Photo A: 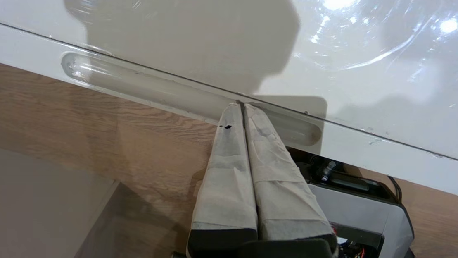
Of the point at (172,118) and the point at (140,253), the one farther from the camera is the point at (140,253).
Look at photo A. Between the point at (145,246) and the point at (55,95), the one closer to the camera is the point at (55,95).
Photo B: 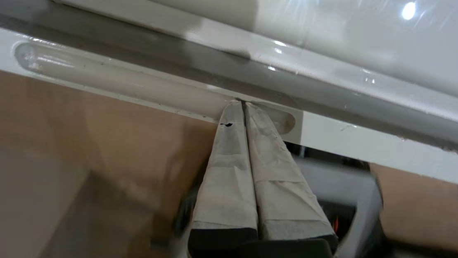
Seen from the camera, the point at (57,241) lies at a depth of 69.2 cm.
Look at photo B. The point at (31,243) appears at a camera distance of 61.0 cm.
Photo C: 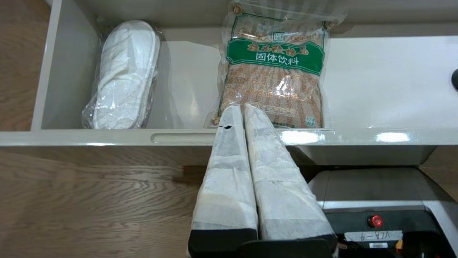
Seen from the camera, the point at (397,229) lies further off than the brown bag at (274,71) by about 12.1 cm.
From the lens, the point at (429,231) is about 63.6 cm away.
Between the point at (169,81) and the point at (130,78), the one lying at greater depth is the point at (169,81).
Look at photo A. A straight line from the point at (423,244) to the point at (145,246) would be 107.1 cm long.
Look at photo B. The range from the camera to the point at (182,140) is 82.4 cm.
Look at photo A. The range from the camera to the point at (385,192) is 63.5 cm.
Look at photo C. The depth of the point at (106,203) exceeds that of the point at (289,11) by 36.4 cm.
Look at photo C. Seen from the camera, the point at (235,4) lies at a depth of 50.4 cm.
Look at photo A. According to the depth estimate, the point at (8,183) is 79.1 cm from the camera.
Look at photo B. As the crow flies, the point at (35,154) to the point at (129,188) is 31.1 cm.
